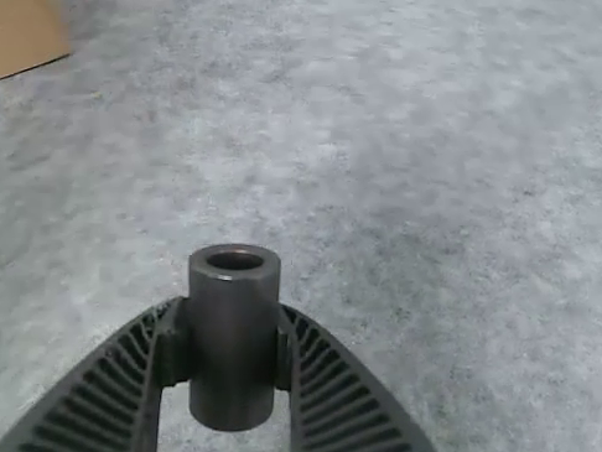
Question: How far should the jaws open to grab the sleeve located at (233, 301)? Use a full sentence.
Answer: Edge to edge, the sleeve located at (233, 301) spans 1.8 cm.

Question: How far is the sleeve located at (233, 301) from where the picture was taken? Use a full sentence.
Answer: From the lens, the sleeve located at (233, 301) is about 11.6 cm away.

